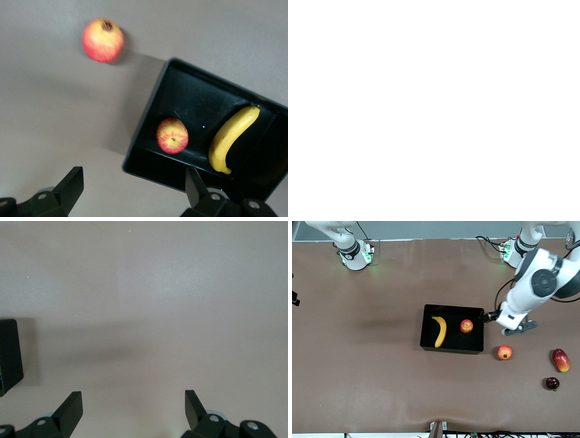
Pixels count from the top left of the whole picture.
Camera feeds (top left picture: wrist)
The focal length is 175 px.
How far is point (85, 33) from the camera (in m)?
0.306
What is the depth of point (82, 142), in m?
0.448
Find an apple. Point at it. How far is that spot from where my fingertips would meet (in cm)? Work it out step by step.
Where the fingertips would meet: at (134, 176), depth ≈ 16.4 cm
Apple: at (172, 135), depth ≈ 36.6 cm
Ahead = object depth − fingertip depth = 36.6 − 16.4 = 20.2 cm
Right of the fingertips ≈ 6.7 cm
Down from the fingertips ≈ -1.0 cm
Distance = √(ahead² + right² + down²) = √(20.2² + 6.7² + (-1.0)²) = 21.3 cm
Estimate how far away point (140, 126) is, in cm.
32.6
